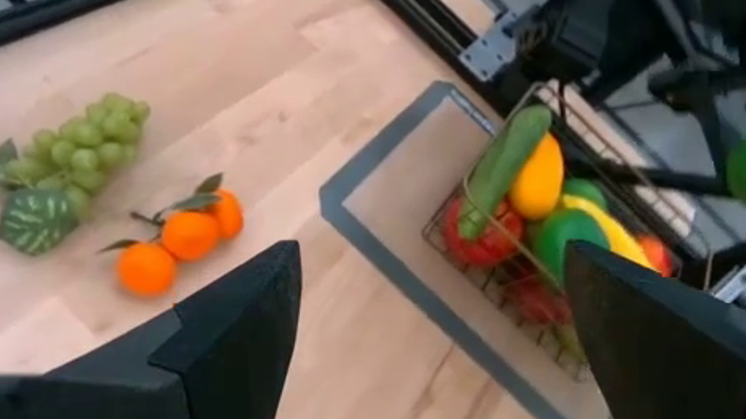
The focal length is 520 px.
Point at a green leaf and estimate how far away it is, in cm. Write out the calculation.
Pixel: (36, 224)
Opposite edges: (22, 252), (50, 191)
Span in pixels = √((50 − 22)² + (252 − 191)²) = 67 px
True span ≈ 4.9 cm
Depth = focal length × true span ÷ span in pixels = 520 × 4.9 ÷ 67 = 38.0 cm
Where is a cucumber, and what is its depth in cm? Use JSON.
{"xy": [513, 145], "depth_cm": 51.2}
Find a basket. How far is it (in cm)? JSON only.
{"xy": [513, 279], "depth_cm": 52.0}
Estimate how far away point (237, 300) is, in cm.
7.6
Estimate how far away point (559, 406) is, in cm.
54.3
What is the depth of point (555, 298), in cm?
49.3
